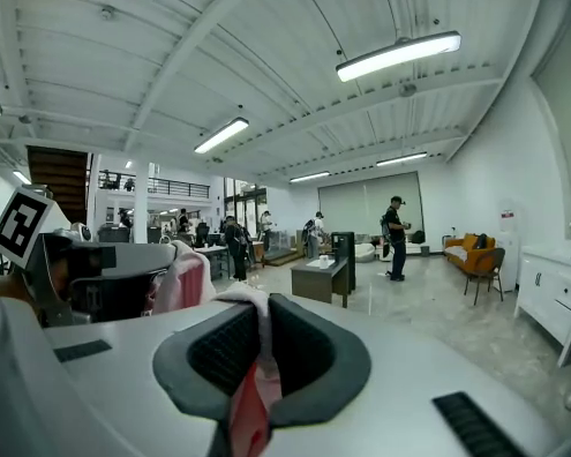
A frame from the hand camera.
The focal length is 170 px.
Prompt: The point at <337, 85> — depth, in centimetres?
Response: about 175.8 cm

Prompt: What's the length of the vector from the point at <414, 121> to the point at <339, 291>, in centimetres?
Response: about 320.7 cm

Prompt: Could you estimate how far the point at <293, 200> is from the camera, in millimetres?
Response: about 5293 mm

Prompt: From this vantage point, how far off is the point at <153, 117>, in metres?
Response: about 1.884 m

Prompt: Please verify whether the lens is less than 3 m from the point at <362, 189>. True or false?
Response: false

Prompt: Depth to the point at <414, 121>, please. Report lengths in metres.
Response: about 2.494 m

